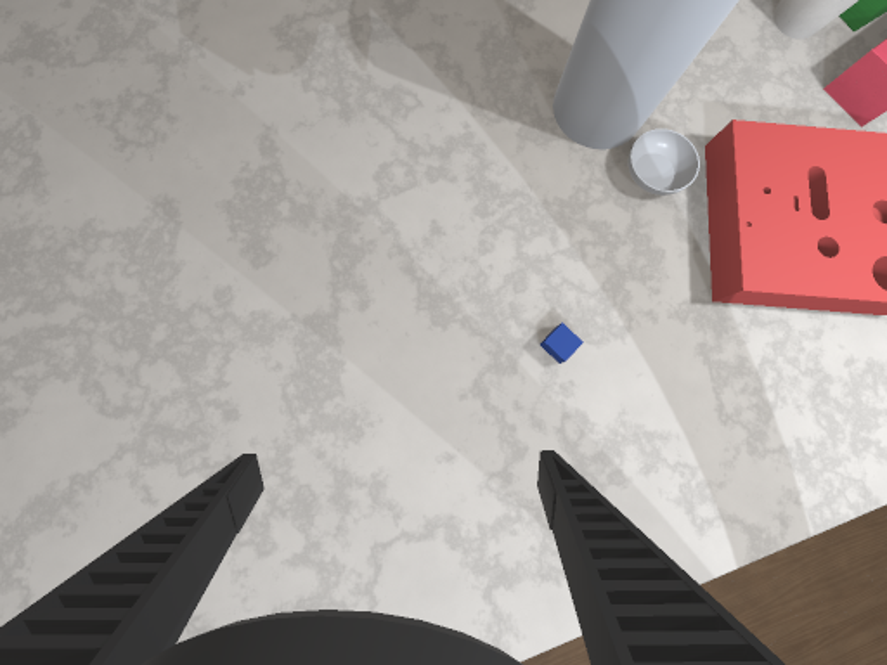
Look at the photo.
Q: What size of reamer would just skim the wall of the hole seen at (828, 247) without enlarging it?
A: 0.024 metres.
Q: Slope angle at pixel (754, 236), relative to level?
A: 1°.
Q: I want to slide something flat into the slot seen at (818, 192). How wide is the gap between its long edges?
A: 0.021 metres.
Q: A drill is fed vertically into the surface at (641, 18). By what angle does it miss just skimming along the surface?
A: 0°.
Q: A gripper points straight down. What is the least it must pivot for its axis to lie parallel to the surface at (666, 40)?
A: 0°.
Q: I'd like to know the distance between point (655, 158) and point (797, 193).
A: 0.155 metres.
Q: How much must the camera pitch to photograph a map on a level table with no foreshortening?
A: 10°.
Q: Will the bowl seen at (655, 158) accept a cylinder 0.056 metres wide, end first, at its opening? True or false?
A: True.
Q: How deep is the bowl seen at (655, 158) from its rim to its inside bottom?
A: 0.023 metres.
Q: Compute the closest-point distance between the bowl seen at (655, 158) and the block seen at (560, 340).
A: 0.197 metres.
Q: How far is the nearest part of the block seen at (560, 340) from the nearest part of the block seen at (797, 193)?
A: 0.174 metres.
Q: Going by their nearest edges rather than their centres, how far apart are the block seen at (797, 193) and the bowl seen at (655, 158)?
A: 0.026 metres.
